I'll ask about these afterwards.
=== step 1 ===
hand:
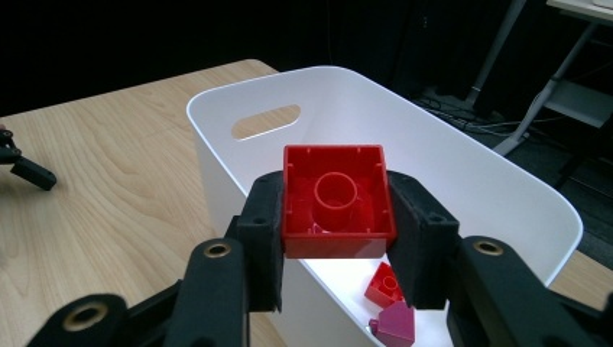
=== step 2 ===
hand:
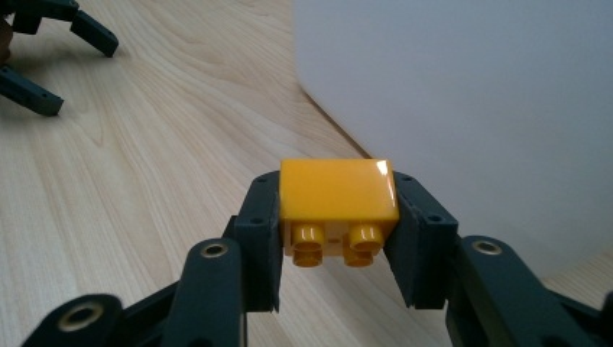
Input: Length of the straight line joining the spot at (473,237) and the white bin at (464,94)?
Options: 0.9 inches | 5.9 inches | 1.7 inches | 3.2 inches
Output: 3.2 inches
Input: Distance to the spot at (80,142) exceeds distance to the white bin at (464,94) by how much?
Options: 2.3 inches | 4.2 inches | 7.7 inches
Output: 4.2 inches
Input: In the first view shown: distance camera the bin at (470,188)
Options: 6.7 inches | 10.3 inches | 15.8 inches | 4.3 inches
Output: 10.3 inches
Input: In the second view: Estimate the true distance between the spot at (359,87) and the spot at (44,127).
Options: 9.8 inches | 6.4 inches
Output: 9.8 inches
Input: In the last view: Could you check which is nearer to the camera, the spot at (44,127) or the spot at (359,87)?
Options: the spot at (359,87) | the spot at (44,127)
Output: the spot at (359,87)
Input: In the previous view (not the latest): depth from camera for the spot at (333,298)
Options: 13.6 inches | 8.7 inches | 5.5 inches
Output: 5.5 inches
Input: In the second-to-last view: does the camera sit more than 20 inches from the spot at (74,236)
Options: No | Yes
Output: No
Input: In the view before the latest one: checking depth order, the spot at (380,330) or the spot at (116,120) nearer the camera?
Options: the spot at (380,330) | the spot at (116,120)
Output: the spot at (380,330)
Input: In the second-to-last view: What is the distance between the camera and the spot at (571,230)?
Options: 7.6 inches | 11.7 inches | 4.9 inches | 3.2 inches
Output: 7.6 inches
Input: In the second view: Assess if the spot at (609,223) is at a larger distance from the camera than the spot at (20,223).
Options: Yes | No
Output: No
